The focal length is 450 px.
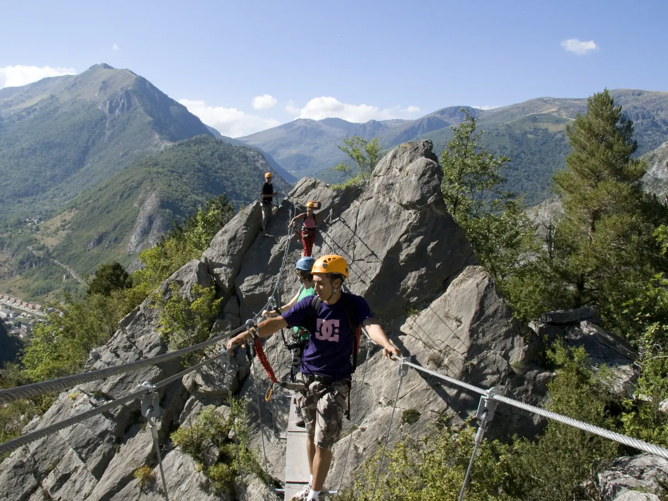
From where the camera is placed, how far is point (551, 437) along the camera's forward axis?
37.3ft

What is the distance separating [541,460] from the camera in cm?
1090

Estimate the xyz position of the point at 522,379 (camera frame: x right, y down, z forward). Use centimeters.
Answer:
(551, 379, 1359)

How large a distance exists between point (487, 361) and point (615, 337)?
322 inches

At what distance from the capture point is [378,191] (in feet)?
57.6

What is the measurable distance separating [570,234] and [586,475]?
18.1 m

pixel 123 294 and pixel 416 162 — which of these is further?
pixel 123 294

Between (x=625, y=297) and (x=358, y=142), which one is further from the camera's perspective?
(x=358, y=142)

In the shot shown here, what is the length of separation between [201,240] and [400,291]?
1168cm

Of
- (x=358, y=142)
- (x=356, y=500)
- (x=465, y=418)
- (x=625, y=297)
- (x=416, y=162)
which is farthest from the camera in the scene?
(x=358, y=142)

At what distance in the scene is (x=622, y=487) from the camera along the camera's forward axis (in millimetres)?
10357

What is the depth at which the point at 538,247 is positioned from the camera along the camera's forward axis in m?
25.2

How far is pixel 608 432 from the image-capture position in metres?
3.67

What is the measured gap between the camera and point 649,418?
1224 centimetres

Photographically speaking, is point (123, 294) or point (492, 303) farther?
point (123, 294)

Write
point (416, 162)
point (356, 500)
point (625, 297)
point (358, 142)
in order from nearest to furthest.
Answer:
1. point (356, 500)
2. point (416, 162)
3. point (625, 297)
4. point (358, 142)

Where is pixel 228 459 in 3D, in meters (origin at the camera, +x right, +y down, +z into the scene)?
(-3.38, 6.68, 14.34)

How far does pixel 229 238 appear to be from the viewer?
18.3m

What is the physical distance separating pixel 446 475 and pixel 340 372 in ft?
13.5

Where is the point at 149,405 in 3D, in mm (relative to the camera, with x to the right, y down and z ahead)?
(-1953, 1635, 4708)

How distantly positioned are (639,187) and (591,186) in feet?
7.54

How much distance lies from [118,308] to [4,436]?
7621 mm

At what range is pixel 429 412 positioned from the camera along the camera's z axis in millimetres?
13109
